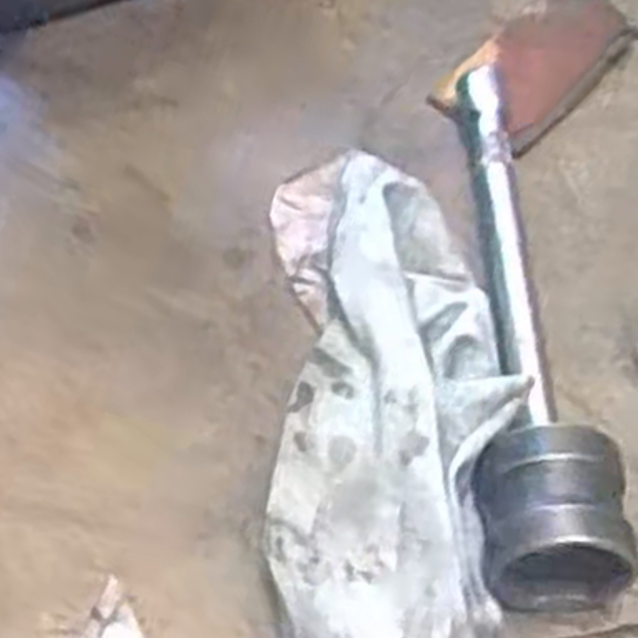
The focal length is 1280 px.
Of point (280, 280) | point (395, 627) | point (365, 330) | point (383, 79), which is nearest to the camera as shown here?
point (395, 627)

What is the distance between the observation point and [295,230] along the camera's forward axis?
1.819ft

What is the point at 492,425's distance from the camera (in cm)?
44.0

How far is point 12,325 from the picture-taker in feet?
1.830

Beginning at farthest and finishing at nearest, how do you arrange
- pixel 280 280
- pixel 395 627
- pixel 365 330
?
pixel 280 280, pixel 365 330, pixel 395 627

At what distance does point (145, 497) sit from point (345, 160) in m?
0.173

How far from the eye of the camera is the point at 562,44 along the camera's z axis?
595 millimetres

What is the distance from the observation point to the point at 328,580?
0.438m

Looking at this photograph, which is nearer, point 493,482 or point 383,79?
point 493,482

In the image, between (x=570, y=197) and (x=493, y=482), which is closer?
(x=493, y=482)

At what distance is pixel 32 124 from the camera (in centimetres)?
62.0

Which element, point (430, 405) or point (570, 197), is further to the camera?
point (570, 197)

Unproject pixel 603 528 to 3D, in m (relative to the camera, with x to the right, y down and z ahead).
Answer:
(0.093, 0.068, 0.413)

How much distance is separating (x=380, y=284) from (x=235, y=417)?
0.274 feet

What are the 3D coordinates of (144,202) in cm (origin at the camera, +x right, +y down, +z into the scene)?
(-8.0, -5.3, 58.8)

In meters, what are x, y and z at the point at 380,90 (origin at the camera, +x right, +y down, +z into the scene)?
(0.029, -0.106, 0.605)

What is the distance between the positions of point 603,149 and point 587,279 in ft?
0.218

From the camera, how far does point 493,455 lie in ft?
1.421

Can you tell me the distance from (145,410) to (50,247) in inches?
4.02

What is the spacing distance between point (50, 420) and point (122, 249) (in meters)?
0.092

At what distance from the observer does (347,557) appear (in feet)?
1.444

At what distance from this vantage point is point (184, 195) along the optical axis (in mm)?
583

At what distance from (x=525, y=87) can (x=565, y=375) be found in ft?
0.446
